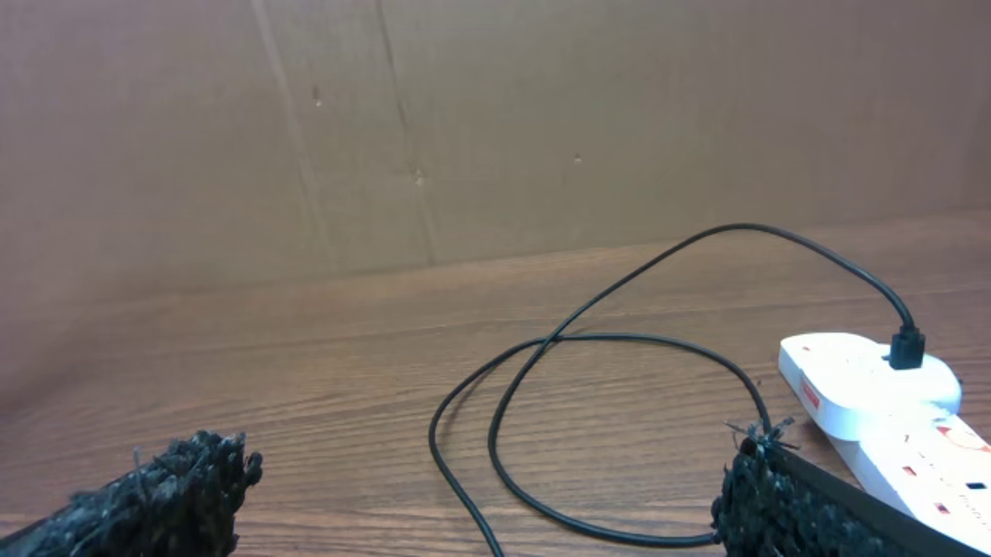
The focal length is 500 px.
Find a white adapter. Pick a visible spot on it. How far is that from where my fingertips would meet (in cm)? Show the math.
Where the fingertips would meet: at (489, 460), depth ≈ 9.5 cm
White adapter: at (883, 409), depth ≈ 26.1 cm
Ahead = object depth - fingertip depth = 26.1 - 9.5 = 16.6 cm
Right of the fingertips ≈ 20.6 cm
Down from the fingertips ≈ 3.5 cm
Total distance = √(ahead² + right² + down²) = √(16.6² + 20.6² + 3.5²) = 26.7 cm
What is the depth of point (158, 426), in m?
0.438
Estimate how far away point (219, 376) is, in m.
0.497
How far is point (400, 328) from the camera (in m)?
0.522
